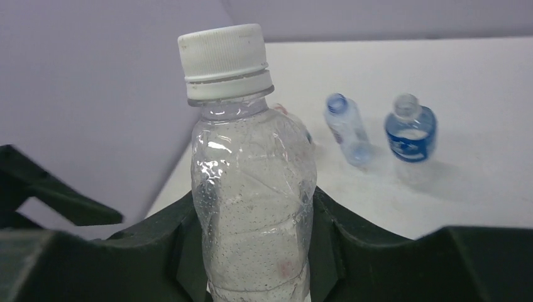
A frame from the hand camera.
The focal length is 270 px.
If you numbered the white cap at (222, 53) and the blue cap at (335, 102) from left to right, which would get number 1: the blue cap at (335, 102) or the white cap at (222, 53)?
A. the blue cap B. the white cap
B.

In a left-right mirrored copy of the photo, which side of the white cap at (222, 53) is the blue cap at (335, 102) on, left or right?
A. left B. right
A.

